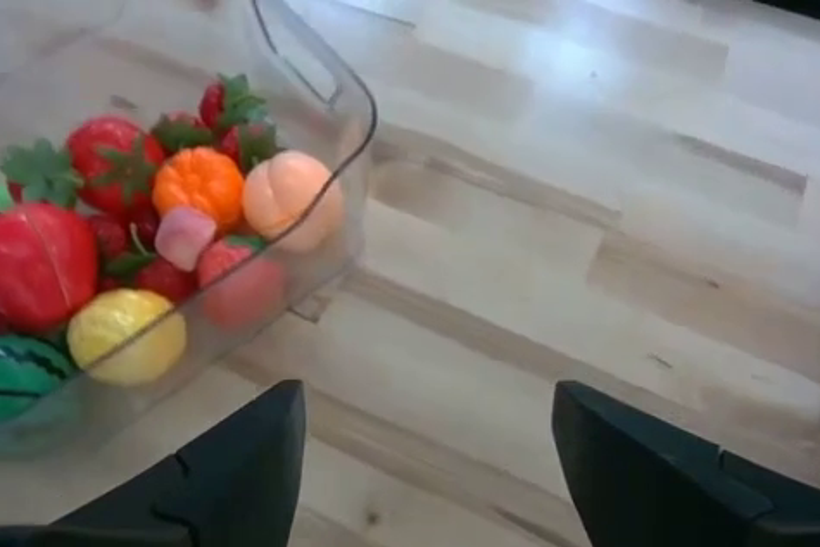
1. Is the strawberry at <114, 156> past the 650 millimeters mark from the gripper's fingertips when measured in a straight line?
a) Yes
b) No
b
2. the spot where the peach-coloured fruit at <292, 199> is: what camera-relative move (left/right, up/down, forward/back) gets the strawberry at <114, 156> there?
a) right by 97 millimeters, down by 25 millimeters, back by 7 millimeters
b) left by 97 millimeters, down by 25 millimeters, back by 7 millimeters
c) left by 97 millimeters, up by 25 millimeters, back by 7 millimeters
d) right by 97 millimeters, up by 25 millimeters, back by 7 millimeters
a
